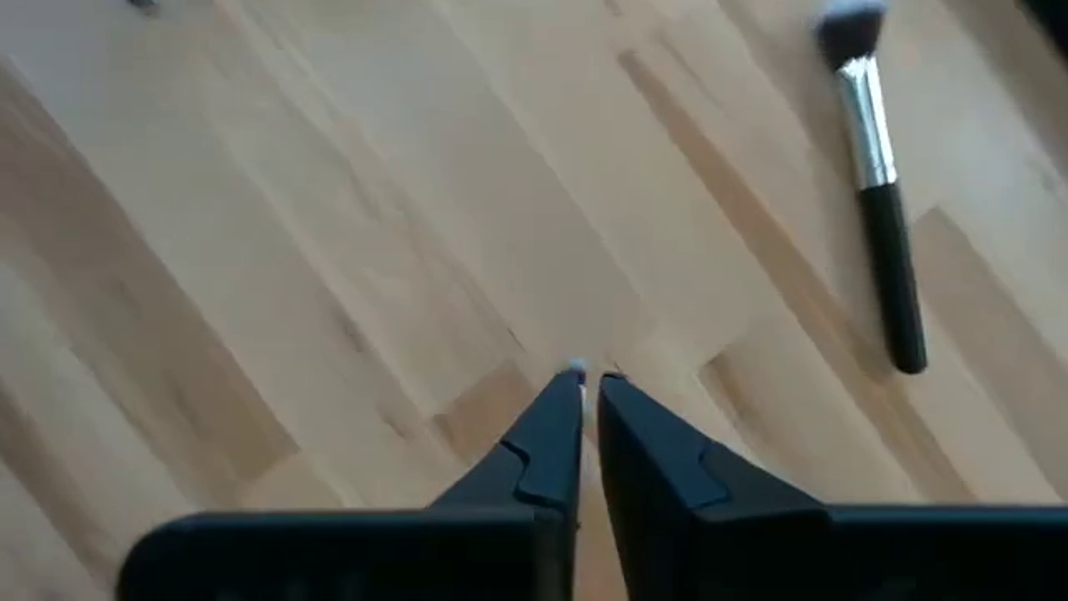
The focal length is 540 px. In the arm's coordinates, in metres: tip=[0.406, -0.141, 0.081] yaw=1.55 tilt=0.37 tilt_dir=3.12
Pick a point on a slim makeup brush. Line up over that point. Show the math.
Slim makeup brush: at (891, 266)
Spot straight below the gripper: (575, 354)
Offset right in the image ≈ 0.113 m
Offset up in the image ≈ 0.032 m
Image right, in the arm's axes = (cos(yaw), sin(yaw)) = (cos(1.55), sin(1.55)) = (0.021, 1.000)
Image up, in the arm's axes = (-sin(yaw), cos(yaw)) = (-1.000, 0.021)
Move = offset right · image right + offset up · image up = 0.113 · (0.021, 1.000) + 0.032 · (-1.000, 0.021) = (-0.030, 0.114) m
New position = tip + move = (0.406, -0.141) + (-0.030, 0.114) = (0.376, -0.027) m
Distance to move = √((-0.030)² + 0.114²) = 0.118 m
Lined up to begin with (within 0.02 m)? 0.118 ≥ 0.02, so no
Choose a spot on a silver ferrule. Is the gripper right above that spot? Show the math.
Silver ferrule: at (858, 74)
Spot straight below the gripper: (575, 354)
Offset right in the image ≈ 0.099 m
Offset up in the image ≈ 0.100 m
Image right, in the arm's axes = (cos(yaw), sin(yaw)) = (cos(1.55), sin(1.55)) = (0.021, 1.000)
Image up, in the arm's axes = (-sin(yaw), cos(yaw)) = (-1.000, 0.021)
Move = offset right · image right + offset up · image up = 0.099 · (0.021, 1.000) + 0.100 · (-1.000, 0.021) = (-0.098, 0.101) m
New position = tip + move = (0.406, -0.141) + (-0.098, 0.101) = (0.308, -0.040) m
Distance to move = √((-0.098)² + 0.101²) = 0.141 m
Lined up (within 0.02 m)? 0.141 ≥ 0.02, so no
